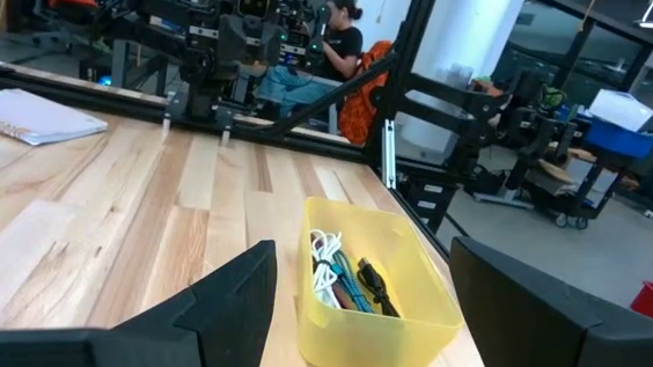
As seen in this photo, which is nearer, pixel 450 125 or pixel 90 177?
pixel 90 177

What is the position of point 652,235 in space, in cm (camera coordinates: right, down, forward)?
(368.4, 59.0, 415.2)

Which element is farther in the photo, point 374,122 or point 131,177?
point 374,122

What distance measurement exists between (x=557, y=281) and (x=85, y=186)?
0.493m

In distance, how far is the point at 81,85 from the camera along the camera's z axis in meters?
0.742

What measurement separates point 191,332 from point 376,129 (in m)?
0.772

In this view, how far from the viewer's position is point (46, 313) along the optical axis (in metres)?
0.274

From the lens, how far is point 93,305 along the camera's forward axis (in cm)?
29.1

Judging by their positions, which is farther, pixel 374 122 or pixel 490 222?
pixel 490 222

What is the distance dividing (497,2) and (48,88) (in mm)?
4313

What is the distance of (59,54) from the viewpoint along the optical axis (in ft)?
13.083

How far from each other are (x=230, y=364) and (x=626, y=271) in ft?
12.627

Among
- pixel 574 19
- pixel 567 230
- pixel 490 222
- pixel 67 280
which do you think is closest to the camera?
pixel 67 280

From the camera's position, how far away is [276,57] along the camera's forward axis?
1.851 ft

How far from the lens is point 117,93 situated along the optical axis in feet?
2.539

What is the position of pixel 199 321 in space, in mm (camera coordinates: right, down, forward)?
(-21, 22, 60)

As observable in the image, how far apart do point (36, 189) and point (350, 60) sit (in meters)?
2.266

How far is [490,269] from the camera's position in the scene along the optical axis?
0.083 metres

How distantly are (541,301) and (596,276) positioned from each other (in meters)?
3.387

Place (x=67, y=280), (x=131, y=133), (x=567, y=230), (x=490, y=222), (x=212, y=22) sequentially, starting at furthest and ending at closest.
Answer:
(x=567, y=230) → (x=490, y=222) → (x=131, y=133) → (x=212, y=22) → (x=67, y=280)

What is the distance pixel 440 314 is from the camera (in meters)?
0.328

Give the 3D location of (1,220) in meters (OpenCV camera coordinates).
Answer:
(-0.303, 0.035, 0.347)

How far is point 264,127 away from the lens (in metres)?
0.767
